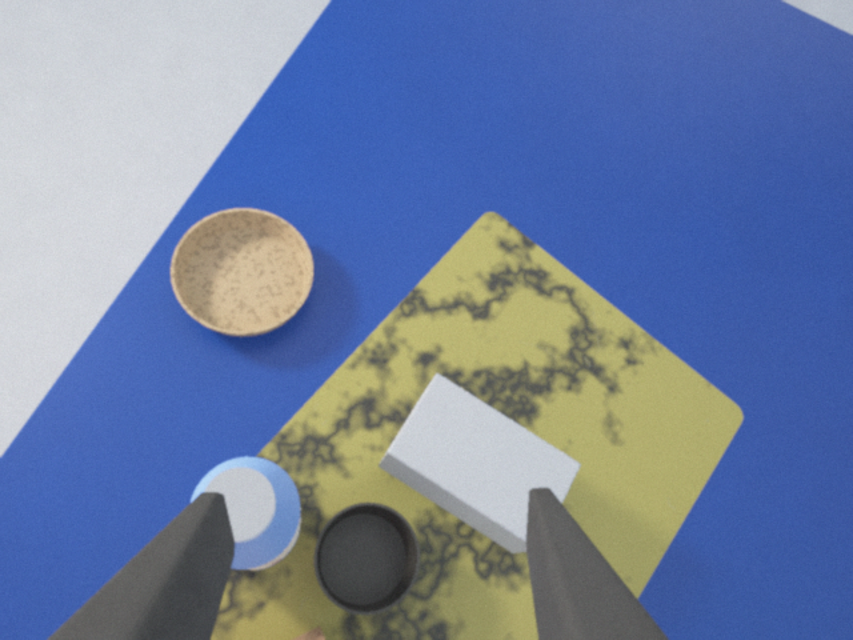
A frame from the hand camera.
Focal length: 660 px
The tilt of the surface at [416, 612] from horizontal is 0°.
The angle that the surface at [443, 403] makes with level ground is 0°.
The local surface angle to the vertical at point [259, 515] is 90°.
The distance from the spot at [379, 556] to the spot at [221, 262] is 21 cm.
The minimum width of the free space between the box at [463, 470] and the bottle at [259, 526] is 5 cm.
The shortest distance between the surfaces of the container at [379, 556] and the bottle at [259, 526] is 1 cm.
